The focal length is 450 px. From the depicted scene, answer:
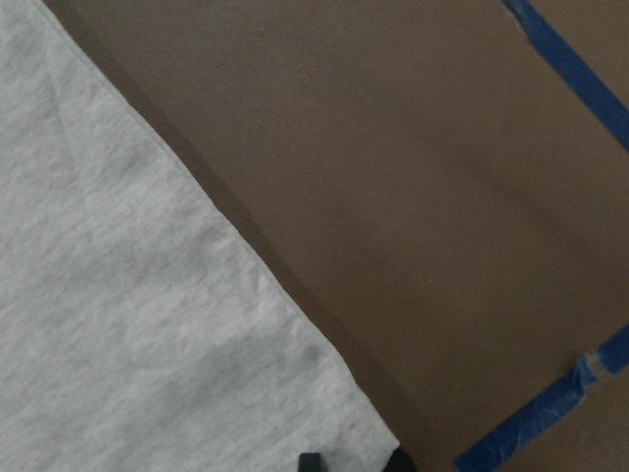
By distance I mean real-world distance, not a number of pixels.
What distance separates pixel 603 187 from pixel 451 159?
0.054m

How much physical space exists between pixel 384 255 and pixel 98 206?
0.110 metres

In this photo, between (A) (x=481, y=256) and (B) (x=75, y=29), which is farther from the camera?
(B) (x=75, y=29)

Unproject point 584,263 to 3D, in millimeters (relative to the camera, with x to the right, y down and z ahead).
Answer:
(93, 10, 158)

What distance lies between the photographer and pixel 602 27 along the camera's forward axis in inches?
6.59

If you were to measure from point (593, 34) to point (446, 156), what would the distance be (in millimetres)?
71

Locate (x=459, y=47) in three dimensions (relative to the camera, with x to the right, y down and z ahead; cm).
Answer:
(5.4, -7.0, 17.1)

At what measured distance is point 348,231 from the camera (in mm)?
166

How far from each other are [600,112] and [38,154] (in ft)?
0.702

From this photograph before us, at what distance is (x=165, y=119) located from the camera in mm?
178

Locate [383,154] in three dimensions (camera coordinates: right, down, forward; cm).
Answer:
(2.5, -3.0, 16.9)

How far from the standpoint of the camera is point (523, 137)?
16.5 cm

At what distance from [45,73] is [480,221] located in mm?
180

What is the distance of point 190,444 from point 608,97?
19.5 cm

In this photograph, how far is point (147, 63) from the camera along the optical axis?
18.1 cm

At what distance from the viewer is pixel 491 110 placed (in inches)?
6.58

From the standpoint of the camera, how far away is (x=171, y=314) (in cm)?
16.6

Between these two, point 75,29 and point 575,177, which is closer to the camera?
point 575,177

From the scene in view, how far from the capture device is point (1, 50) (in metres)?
0.187

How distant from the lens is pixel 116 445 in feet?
0.536
